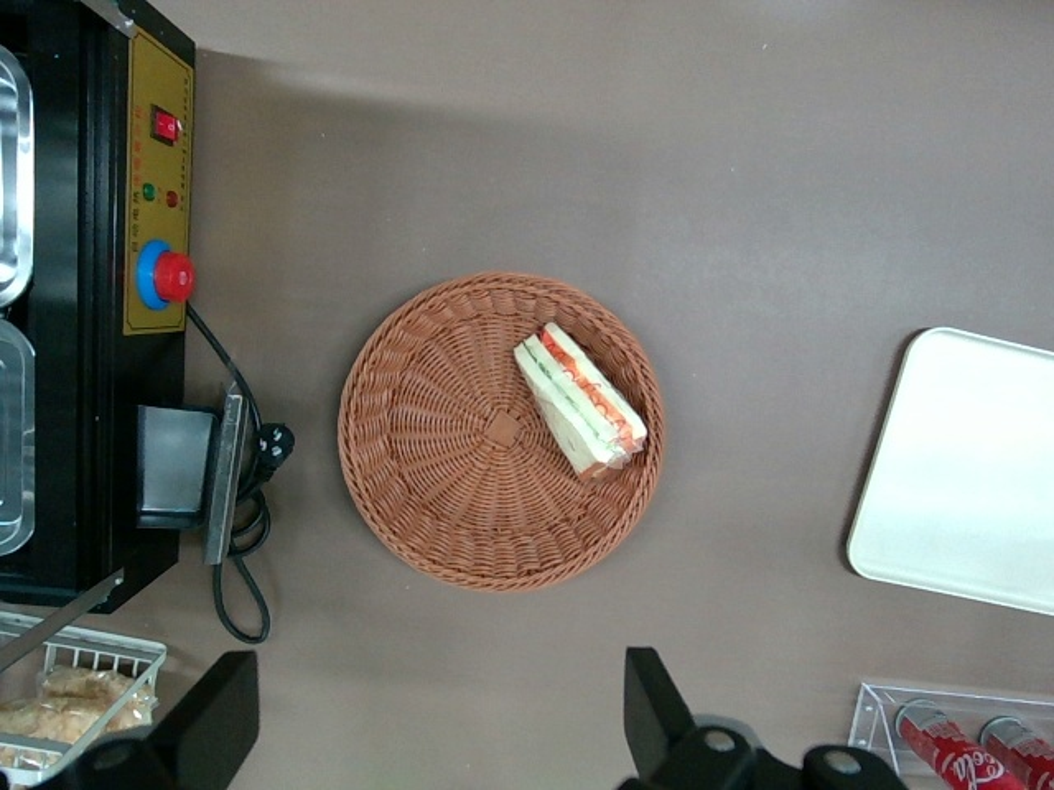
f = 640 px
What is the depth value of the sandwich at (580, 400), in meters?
around 0.525 m
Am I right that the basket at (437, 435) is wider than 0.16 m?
yes
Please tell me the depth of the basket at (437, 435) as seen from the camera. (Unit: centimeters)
around 60.6 cm
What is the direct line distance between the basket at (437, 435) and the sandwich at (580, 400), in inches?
around 6.2 in
